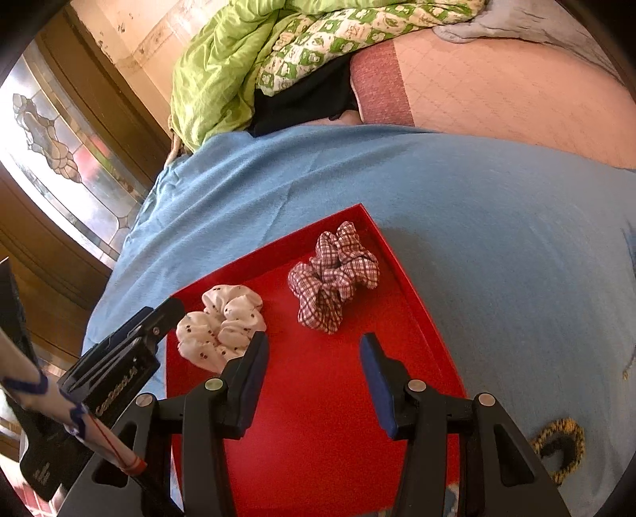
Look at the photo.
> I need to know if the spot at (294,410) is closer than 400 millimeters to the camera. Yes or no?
yes
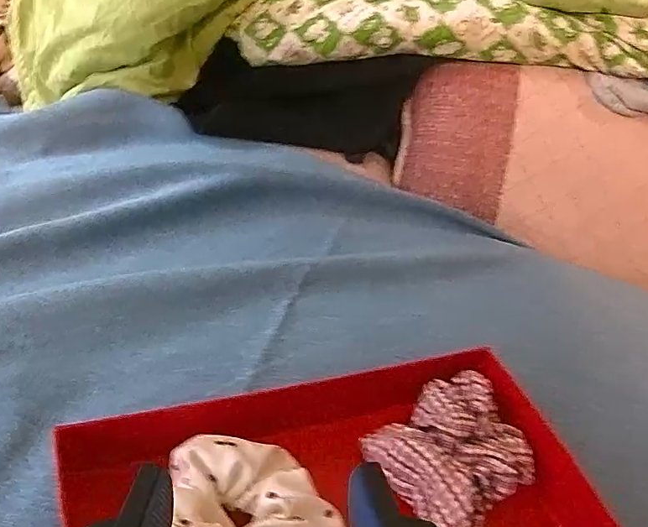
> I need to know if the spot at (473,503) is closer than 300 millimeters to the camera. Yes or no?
yes
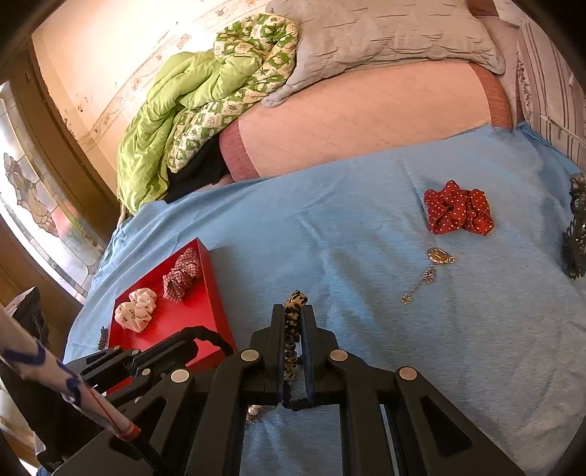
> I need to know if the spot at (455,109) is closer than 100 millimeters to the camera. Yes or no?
no
